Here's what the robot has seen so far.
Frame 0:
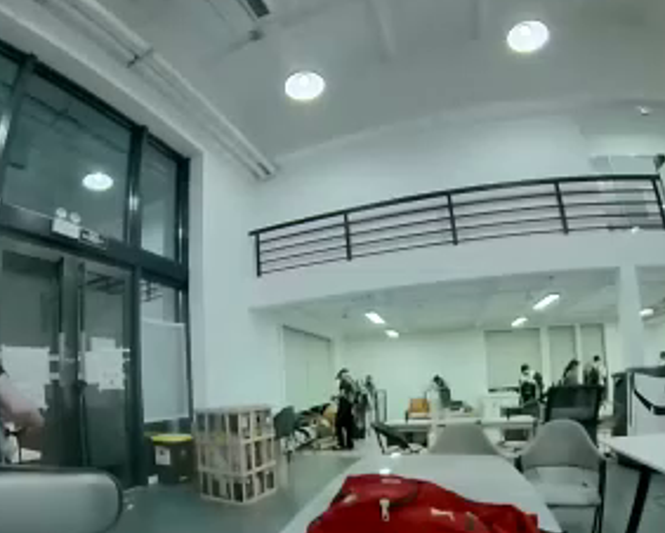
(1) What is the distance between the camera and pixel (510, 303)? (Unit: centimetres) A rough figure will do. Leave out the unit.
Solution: 529
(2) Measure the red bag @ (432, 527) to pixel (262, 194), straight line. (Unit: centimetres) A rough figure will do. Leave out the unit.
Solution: 589
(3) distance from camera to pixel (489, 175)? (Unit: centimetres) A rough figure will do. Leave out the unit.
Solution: 496
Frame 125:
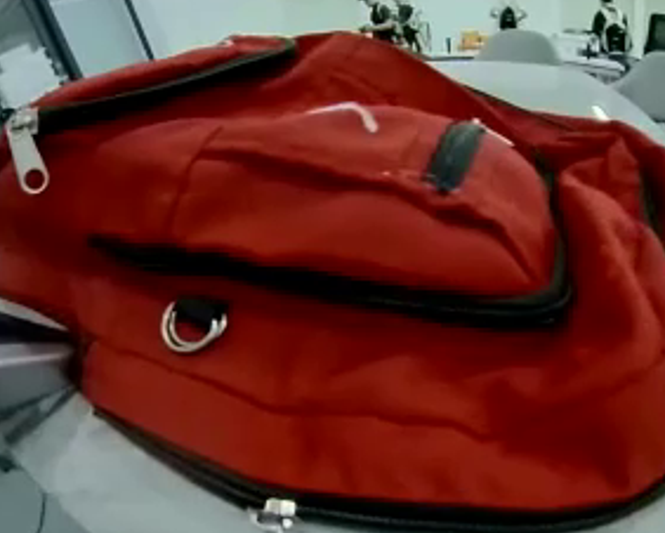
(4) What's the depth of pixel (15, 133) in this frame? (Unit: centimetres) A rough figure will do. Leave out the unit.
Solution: 13
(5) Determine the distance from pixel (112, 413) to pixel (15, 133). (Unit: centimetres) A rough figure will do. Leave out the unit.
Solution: 14
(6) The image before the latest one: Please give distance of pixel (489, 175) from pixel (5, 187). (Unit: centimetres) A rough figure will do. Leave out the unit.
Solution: 552
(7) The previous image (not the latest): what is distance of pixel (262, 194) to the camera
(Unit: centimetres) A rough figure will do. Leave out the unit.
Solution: 604
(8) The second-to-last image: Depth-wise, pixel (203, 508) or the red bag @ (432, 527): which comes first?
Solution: red bag @ (432, 527)
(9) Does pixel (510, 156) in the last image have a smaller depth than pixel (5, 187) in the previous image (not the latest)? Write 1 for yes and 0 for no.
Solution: 1
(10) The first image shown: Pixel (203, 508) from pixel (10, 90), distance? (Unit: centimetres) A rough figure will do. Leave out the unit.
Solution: 453
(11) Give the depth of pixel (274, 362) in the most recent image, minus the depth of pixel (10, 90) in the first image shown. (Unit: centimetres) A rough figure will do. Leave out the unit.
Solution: -264
